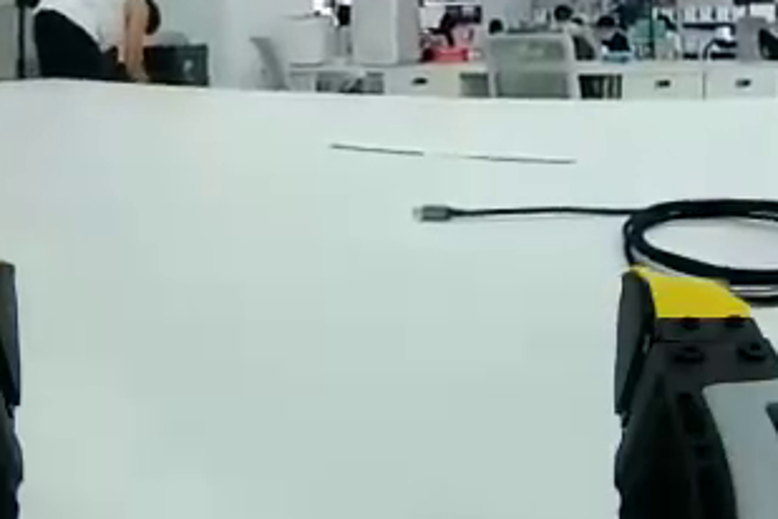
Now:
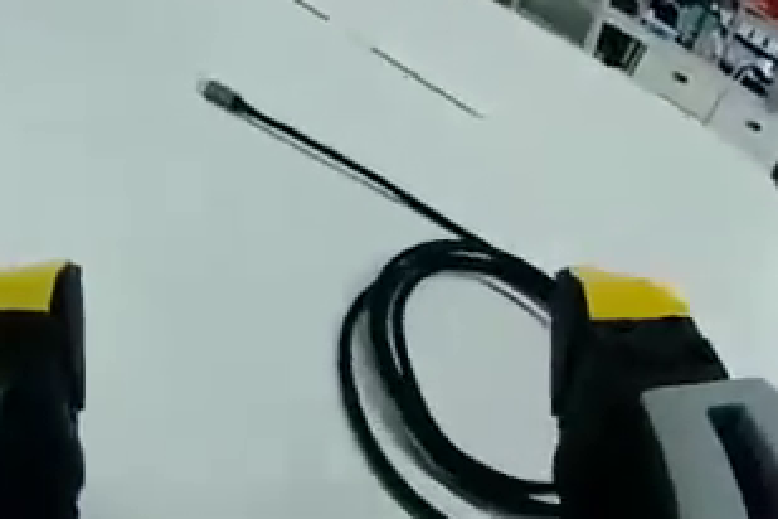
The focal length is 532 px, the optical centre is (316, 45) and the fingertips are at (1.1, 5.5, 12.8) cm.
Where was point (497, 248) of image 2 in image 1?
[697, 201]
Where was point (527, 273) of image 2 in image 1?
[731, 206]
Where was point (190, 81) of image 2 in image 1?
[404, 216]
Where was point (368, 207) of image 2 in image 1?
[585, 225]
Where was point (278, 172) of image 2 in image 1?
[513, 241]
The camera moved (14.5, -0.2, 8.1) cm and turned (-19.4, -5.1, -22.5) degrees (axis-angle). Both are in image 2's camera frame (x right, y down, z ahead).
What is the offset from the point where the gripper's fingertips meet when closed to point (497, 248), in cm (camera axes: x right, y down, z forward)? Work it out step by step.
Same point in image 1: (697, 201)
Lens distortion: too large to triangulate
Depth ≈ 24.8 cm
Right of the camera ≈ 9.3 cm
Down from the camera ≈ 10.4 cm
From the fingertips = (right, down, depth) - fingertips = (9.3, 10.4, 24.8) - (1.1, 5.5, 12.8) = (8.2, 4.9, 12.0) cm
If I closed now, would that point be between the fingertips? no
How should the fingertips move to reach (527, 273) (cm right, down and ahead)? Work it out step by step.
Same point in image 1: (731, 206)
Lens distortion: too large to triangulate
Depth ≈ 23.4 cm
Right of the camera ≈ 10.6 cm
Down from the camera ≈ 11.4 cm
From the fingertips = (right, down, depth) - fingertips = (10.6, 11.4, 23.4) - (1.1, 5.5, 12.8) = (9.5, 5.9, 10.6) cm
If I closed now, would that point be between the fingertips? no
